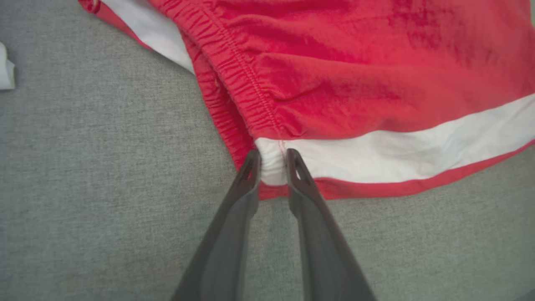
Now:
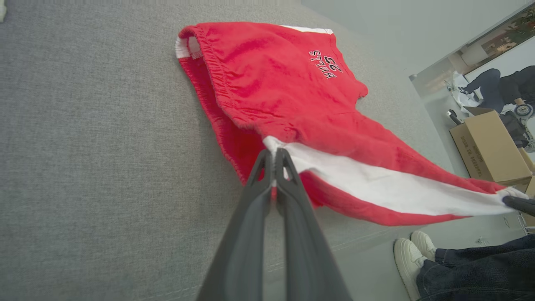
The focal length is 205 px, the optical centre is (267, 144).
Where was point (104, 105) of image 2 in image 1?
[152, 179]
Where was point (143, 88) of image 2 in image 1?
[198, 136]
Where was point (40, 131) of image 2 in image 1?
[85, 237]
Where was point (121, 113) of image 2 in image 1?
[176, 186]
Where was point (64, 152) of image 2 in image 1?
[118, 261]
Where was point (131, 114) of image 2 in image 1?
[189, 184]
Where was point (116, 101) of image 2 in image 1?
[166, 169]
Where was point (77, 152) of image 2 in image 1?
[132, 257]
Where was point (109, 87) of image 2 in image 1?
[153, 149]
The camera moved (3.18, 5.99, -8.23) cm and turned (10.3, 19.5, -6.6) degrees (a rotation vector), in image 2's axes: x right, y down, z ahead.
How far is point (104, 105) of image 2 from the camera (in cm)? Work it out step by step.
In image 1: (152, 179)
Lens distortion: small
With the camera's turn undone = (152, 179) rotated by (-10.3, -19.5, 6.6) degrees = (14, 214)
Disparity in y = 214 - 105 = 109 px
Pixels from centre = 214 - 144 = 70 px
Depth = (focal length * move down - pixels from centre * move ahead) / disparity = (205 * 5.99 - 70 * (-8.23)) / 109 = (1227.95 - (-576.1)) / 109 = 1804.05 / 109 = 16.6 cm
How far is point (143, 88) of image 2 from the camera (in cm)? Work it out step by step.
In image 1: (198, 136)
Lens distortion: small
With the camera's turn undone = (198, 136) rotated by (-10.3, -19.5, 6.6) degrees = (105, 161)
Disparity in y = 161 - 88 = 73 px
Pixels from centre = 161 - 144 = 17 px
Depth = (focal length * move down - pixels from centre * move ahead) / disparity = (205 * 5.99 - 17 * (-8.23)) / 73 = (1227.95 - (-139.91)) / 73 = 1367.86 / 73 = 18.7 cm
